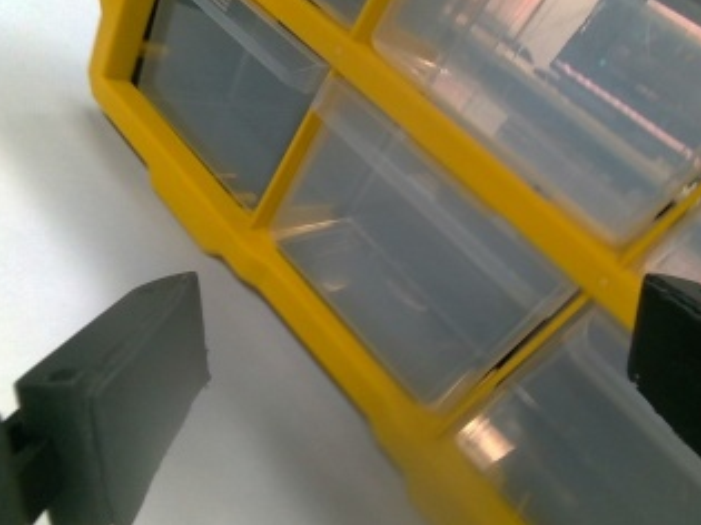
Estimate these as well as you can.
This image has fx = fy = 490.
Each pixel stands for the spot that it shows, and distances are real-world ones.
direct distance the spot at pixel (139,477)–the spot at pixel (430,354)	130 mm
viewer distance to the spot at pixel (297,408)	194 mm
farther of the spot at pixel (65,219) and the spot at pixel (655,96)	The spot at pixel (65,219)
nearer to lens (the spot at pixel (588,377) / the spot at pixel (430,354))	The spot at pixel (588,377)
